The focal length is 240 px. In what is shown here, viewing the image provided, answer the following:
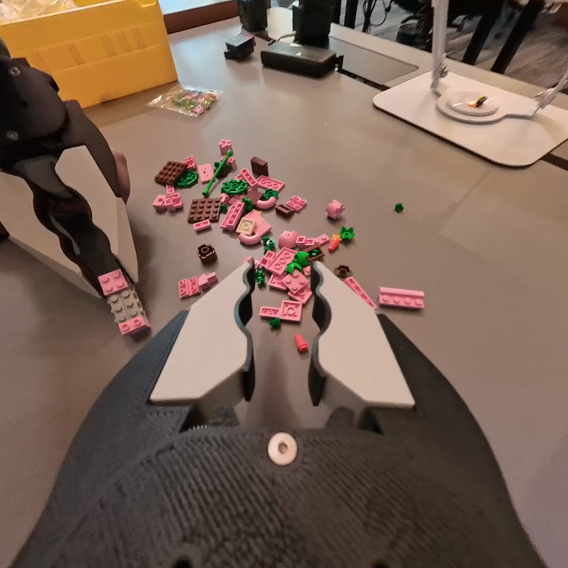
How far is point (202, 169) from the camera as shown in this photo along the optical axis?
286mm

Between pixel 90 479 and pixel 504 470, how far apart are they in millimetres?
194

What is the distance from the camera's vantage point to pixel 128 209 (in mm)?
262

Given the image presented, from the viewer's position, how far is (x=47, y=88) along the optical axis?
161 millimetres

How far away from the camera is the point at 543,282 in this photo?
0.192m

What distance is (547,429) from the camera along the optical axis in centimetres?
14.2

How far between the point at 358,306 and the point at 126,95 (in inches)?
21.65

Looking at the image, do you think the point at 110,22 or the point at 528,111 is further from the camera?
the point at 110,22

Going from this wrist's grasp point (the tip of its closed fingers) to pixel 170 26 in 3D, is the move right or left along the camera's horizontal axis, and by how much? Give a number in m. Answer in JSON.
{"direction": "left", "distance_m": 0.277}

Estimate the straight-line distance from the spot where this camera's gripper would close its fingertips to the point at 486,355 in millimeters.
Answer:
155

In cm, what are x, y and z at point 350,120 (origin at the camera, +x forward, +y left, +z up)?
(33.6, -9.3, 23.1)

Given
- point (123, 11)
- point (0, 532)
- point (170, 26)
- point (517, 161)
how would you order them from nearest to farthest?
point (0, 532) < point (517, 161) < point (123, 11) < point (170, 26)

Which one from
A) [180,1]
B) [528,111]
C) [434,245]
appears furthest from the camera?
[180,1]

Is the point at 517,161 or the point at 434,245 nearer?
the point at 434,245

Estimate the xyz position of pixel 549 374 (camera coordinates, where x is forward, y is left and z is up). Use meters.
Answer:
(0.157, -0.175, -0.059)

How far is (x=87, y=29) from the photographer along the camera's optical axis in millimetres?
331

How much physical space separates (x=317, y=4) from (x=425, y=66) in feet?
0.801

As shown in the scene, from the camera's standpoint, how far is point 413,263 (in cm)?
20.7

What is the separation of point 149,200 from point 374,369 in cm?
29.1

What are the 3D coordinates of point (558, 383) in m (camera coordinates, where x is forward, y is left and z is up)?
(0.154, -0.177, -0.064)

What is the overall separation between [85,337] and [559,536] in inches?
12.31

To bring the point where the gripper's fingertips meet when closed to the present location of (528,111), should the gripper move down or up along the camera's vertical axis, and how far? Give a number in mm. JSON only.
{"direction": "up", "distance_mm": 214}

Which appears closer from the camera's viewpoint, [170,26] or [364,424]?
[364,424]

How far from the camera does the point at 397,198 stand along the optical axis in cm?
25.0

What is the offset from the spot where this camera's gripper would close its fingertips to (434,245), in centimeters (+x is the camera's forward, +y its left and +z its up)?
(6.4, -13.7, 2.1)

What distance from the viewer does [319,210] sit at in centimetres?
24.7

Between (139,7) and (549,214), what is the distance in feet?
1.892
